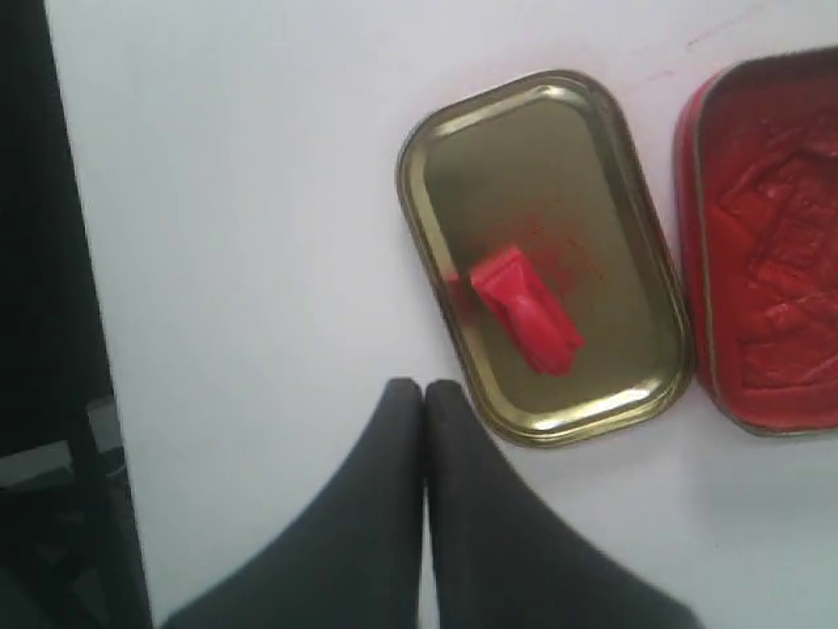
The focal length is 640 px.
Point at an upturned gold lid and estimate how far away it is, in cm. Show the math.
Location: (563, 157)
Endpoints: (486, 92), (611, 431)
Size in the image = √((611 − 486)² + (431 − 92)²) = 361 px
True size ≈ 14.3 cm
Distance = focal length × true size ÷ size in the image = 640 × 14.3 ÷ 361 = 25.4 cm
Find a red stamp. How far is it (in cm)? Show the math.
Location: (527, 313)
Endpoints: (489, 257), (569, 369)
Size in the image = √((569 − 489)² + (369 − 257)²) = 138 px
True size ≈ 5.4 cm
Distance = focal length × true size ÷ size in the image = 640 × 5.4 ÷ 138 = 25.0 cm
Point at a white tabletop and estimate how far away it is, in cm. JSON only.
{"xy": [250, 211], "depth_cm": 26.3}
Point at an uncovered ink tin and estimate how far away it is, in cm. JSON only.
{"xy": [773, 262], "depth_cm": 24.7}
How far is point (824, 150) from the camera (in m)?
0.242
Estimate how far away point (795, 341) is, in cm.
24.7
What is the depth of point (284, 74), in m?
0.259
